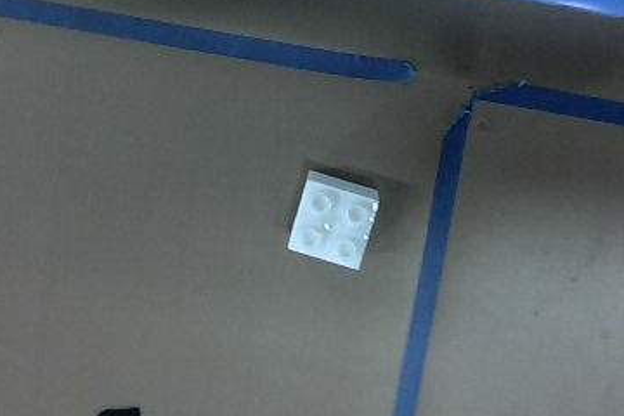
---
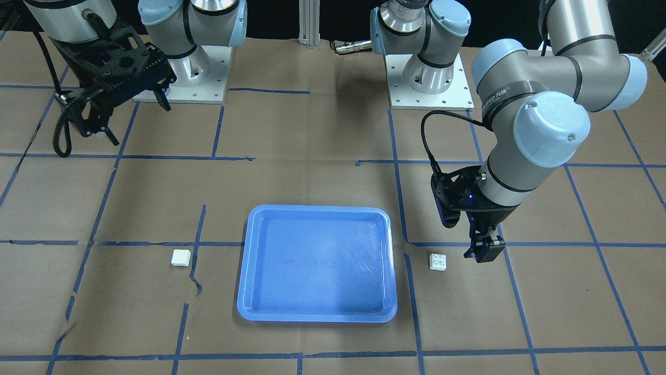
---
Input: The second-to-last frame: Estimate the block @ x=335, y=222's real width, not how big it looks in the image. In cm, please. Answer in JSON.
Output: {"estimate_cm": 3}
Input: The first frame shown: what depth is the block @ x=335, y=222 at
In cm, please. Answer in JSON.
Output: {"estimate_cm": 34}
